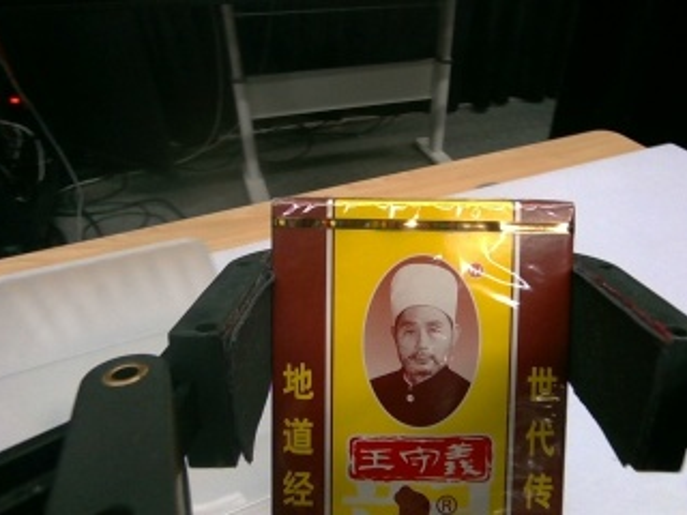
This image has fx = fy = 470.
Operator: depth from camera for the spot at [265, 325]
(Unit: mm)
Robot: 81 millimeters from the camera.
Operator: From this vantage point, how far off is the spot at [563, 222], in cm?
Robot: 8.1 centimeters or so.
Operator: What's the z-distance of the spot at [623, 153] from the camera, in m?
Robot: Somewhere near 0.550 meters.
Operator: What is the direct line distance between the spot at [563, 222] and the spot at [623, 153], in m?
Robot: ~0.573 meters
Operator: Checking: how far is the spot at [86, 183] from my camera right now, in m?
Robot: 1.682 meters.
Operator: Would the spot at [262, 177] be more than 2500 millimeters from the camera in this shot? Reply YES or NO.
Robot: NO.
